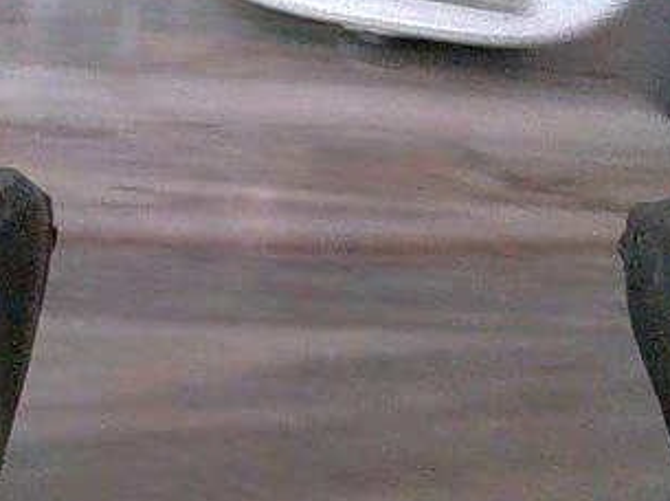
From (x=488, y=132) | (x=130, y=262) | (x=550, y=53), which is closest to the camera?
(x=130, y=262)

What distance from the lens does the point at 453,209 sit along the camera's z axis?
326mm

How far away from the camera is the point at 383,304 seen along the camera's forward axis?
26.7 centimetres

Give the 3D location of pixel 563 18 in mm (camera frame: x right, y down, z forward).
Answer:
(111, -114, 442)

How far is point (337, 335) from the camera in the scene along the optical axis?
25.0cm

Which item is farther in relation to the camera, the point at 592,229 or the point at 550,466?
the point at 592,229

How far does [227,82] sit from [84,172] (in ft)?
0.356

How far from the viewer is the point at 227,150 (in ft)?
1.082

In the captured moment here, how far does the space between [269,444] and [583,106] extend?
0.288 metres

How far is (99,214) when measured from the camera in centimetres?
27.6

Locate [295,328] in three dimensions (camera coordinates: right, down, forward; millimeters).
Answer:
(-11, 21, 249)

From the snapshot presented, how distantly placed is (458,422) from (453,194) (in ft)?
0.407

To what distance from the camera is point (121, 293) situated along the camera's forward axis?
0.245 m

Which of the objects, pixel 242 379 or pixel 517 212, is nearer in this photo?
pixel 242 379

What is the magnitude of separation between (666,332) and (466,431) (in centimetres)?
13.7

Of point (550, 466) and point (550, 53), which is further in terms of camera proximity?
point (550, 53)

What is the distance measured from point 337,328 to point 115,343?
0.204ft

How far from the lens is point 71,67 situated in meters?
0.367

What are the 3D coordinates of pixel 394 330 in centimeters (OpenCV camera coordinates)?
(1.6, 2.2, 25.8)

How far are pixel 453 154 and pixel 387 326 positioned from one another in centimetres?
12.6

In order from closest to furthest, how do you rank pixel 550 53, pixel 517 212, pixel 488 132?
pixel 517 212 → pixel 488 132 → pixel 550 53

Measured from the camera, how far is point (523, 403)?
0.243m

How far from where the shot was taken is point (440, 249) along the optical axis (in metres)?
0.301
